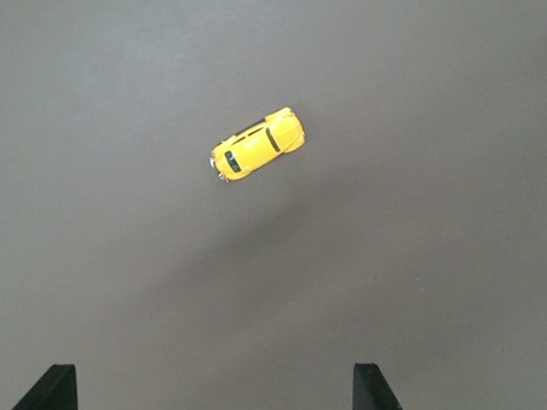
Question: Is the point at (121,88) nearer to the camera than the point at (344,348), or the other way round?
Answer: point at (121,88)

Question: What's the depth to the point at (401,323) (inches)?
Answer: 24.2

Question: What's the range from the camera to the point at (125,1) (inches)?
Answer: 19.3

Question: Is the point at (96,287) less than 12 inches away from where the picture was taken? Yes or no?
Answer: No

